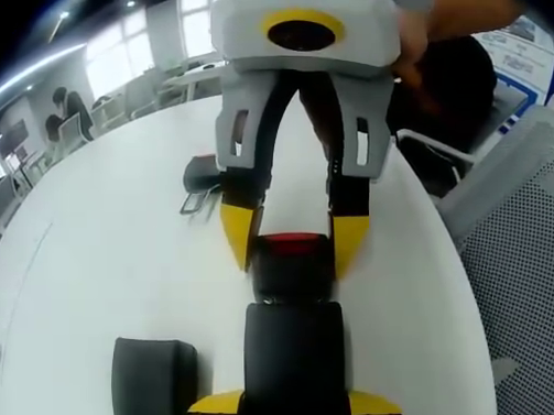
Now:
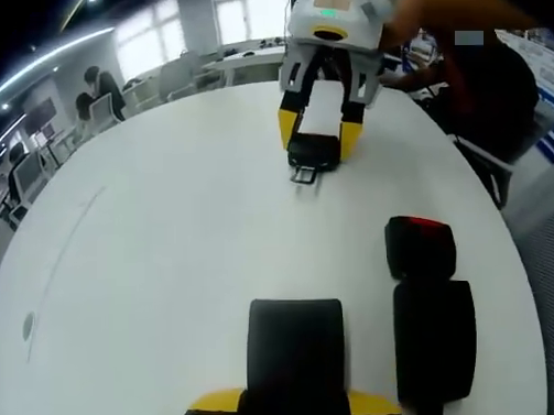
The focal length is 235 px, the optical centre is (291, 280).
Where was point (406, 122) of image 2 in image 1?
hidden
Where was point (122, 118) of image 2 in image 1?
[90, 138]
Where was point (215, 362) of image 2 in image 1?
[103, 383]
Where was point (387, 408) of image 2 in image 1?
on the gripper
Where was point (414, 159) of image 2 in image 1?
hidden
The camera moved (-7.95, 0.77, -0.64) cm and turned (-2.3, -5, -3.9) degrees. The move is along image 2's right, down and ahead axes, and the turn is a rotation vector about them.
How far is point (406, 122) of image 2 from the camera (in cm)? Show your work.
Match in image 1: hidden, so can't triangulate
Depth: about 30.0 cm
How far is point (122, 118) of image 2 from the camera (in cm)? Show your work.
Match in image 1: (90, 138)
Lens distortion: too large to triangulate
Depth: about 152.7 cm
